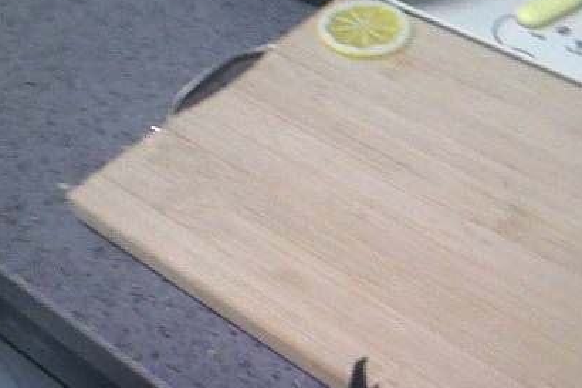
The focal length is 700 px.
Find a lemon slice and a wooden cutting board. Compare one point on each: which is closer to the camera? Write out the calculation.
Lemon slice: at (362, 29), depth ≈ 43.3 cm
Wooden cutting board: at (555, 270), depth ≈ 32.7 cm
Depths: 32.7 < 43.3
Answer: wooden cutting board
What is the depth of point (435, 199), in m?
0.352
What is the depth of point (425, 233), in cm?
33.8
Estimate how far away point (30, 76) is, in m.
0.428
